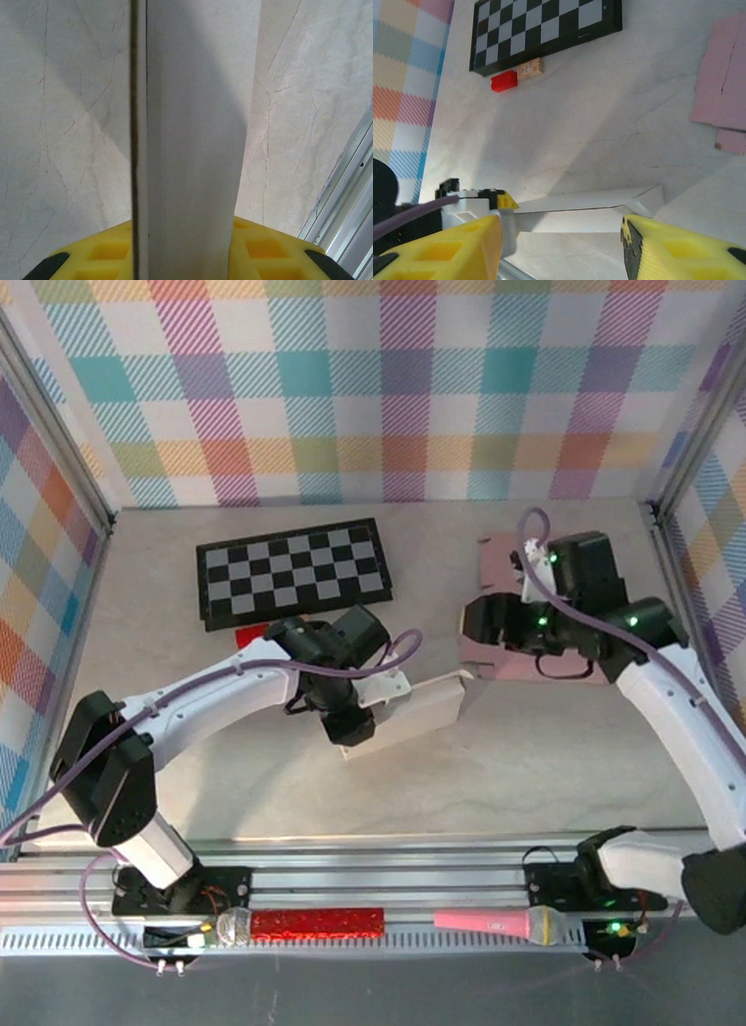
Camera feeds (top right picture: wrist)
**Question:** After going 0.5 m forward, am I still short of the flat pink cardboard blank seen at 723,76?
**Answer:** no

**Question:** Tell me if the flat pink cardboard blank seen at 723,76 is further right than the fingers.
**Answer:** yes

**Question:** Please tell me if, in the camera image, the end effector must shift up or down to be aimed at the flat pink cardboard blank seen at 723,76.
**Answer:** up

